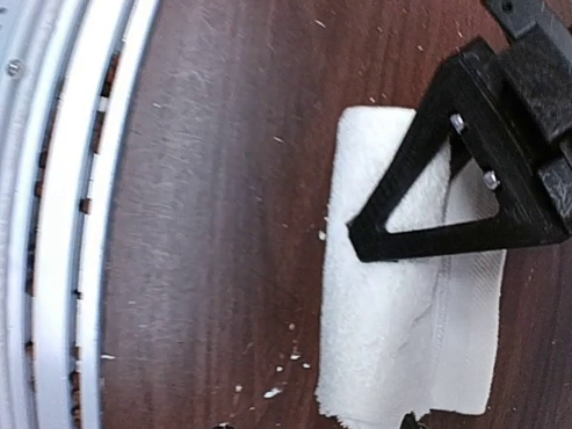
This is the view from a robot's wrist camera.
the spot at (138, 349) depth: 177 millimetres
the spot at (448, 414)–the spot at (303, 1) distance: 231 millimetres
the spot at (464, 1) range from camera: 185 millimetres
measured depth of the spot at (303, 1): 183 millimetres
